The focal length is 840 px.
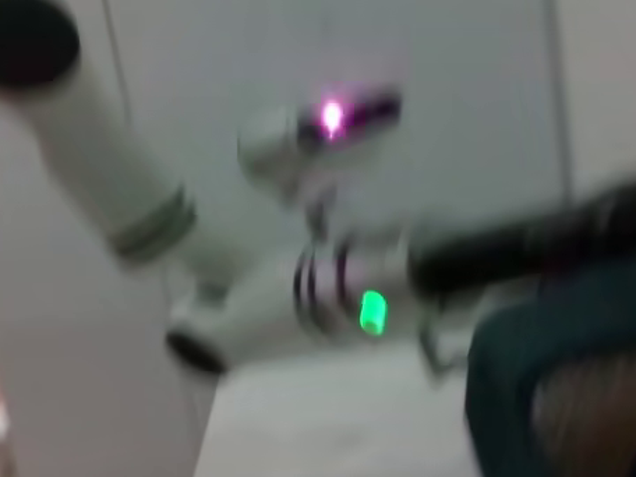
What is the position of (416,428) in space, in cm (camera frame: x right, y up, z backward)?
(7.2, -13.9, -61.5)

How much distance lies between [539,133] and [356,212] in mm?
320

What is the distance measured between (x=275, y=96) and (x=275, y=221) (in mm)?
206

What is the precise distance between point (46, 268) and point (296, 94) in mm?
555

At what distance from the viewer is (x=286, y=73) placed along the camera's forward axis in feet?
4.469

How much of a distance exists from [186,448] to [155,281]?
33.3cm

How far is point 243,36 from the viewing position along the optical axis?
4.448 ft

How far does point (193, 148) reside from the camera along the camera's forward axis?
140.4cm

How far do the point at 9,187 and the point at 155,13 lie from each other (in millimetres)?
410

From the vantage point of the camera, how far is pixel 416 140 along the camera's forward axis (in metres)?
1.366

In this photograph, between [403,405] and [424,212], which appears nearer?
[403,405]

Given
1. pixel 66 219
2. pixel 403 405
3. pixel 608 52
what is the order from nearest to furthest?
pixel 403 405, pixel 608 52, pixel 66 219

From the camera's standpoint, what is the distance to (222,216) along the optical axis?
142.6 centimetres

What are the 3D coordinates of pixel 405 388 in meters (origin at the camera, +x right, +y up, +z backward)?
(0.072, -0.123, -0.693)

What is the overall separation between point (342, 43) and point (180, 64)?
10.43 inches

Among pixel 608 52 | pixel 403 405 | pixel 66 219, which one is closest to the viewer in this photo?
pixel 403 405

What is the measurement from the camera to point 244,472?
1.934 ft

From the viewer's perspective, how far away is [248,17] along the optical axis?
134.8 centimetres

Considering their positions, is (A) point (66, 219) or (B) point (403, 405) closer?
(B) point (403, 405)

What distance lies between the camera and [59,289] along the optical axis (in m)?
1.531

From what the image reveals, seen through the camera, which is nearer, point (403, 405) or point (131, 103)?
point (403, 405)

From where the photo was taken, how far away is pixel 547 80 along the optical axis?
1.326 metres

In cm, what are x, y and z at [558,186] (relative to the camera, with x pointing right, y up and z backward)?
(38.8, 8.4, -136.0)
